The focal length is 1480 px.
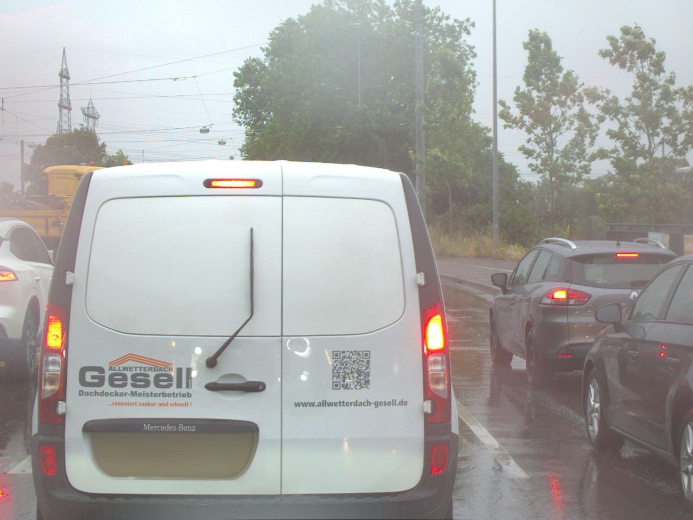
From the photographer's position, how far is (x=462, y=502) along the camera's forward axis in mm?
5811

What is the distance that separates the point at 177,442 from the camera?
576cm

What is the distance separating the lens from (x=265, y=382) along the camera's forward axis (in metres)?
5.79

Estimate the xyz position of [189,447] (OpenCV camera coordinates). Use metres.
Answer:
(-0.61, 0.72, 5.74)

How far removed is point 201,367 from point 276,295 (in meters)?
0.40

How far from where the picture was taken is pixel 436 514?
5.79 metres

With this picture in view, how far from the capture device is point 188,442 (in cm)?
576

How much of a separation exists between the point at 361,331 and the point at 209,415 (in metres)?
0.67

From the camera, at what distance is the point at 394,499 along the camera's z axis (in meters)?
5.79

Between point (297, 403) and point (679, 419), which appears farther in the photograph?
point (679, 419)

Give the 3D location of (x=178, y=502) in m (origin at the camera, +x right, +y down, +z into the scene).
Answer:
(-0.65, 0.93, 5.74)

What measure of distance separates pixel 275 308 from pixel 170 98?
0.91 meters

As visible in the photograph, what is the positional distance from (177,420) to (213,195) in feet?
2.89

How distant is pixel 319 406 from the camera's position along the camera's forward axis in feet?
18.9

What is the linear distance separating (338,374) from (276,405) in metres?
0.27

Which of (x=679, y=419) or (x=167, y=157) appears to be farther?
(x=679, y=419)

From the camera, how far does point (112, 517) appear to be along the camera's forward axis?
570cm

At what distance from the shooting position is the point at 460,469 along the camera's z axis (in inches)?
228

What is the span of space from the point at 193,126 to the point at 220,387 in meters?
1.02

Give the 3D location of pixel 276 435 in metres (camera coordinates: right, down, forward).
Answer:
(-0.27, 0.67, 5.74)
